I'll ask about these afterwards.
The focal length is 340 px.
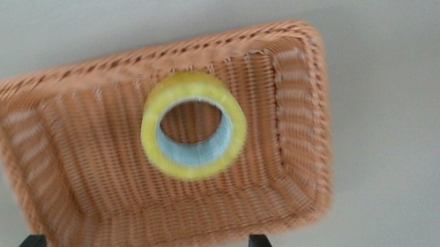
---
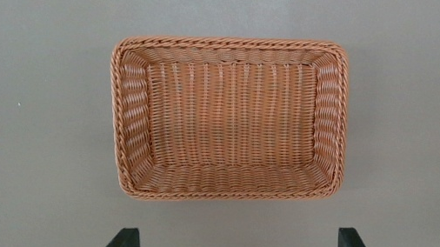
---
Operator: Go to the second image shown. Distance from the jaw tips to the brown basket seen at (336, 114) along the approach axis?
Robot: 35.5 centimeters.
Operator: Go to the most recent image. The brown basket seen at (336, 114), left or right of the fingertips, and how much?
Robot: Right 12.6 centimeters.
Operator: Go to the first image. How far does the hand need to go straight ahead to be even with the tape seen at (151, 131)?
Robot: 19.9 centimeters.
